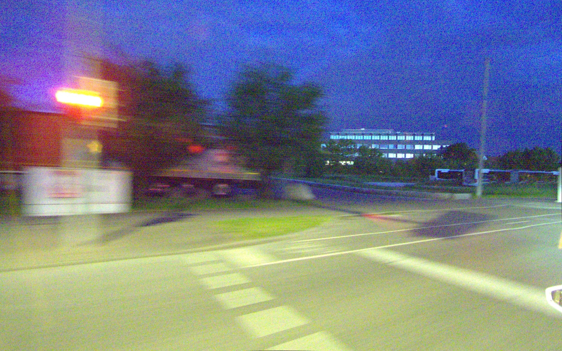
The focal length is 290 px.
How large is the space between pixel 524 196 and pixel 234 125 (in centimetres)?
2395

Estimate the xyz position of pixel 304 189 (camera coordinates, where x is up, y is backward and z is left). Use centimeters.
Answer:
(-62, -1505, -113)

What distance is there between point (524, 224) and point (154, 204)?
14368 millimetres

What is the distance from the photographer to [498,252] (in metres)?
6.36

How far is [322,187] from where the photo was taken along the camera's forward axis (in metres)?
31.6

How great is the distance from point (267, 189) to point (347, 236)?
750 cm

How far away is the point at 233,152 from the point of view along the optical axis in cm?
1416

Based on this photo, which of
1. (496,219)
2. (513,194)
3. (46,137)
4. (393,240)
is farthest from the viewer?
(513,194)

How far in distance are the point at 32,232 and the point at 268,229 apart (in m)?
6.13

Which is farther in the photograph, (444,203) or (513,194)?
(513,194)

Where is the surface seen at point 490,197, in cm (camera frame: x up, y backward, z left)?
(-138, -2101, -1513)

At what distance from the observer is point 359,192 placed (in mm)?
25732

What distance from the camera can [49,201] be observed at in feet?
29.1

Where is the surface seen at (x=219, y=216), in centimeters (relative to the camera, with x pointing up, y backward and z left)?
(-138, -1073, 238)

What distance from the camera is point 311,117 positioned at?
13.4 meters

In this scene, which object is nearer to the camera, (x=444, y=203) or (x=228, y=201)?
(x=228, y=201)

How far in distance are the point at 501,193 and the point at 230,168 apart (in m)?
23.8

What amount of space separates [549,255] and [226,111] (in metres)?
12.5

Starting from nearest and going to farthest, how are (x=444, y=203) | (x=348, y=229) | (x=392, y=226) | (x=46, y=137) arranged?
1. (x=348, y=229)
2. (x=392, y=226)
3. (x=46, y=137)
4. (x=444, y=203)

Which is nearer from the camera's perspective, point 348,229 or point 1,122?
point 348,229

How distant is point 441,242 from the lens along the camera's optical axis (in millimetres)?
7344

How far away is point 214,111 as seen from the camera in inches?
451

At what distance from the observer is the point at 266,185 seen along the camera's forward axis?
14905 millimetres
